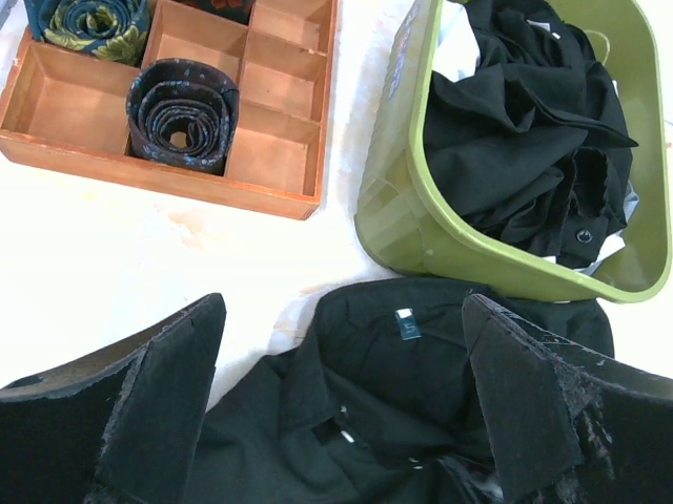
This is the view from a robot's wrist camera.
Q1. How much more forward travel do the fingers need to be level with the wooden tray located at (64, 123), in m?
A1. The wooden tray located at (64, 123) is 0.240 m ahead.

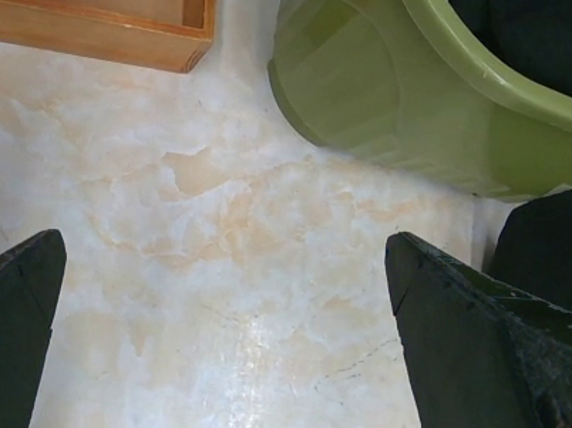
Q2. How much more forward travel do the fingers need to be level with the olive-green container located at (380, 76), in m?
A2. The olive-green container located at (380, 76) is 0.122 m ahead.

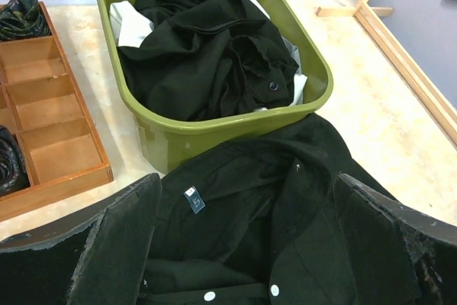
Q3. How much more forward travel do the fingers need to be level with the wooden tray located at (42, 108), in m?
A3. The wooden tray located at (42, 108) is 0.248 m ahead.

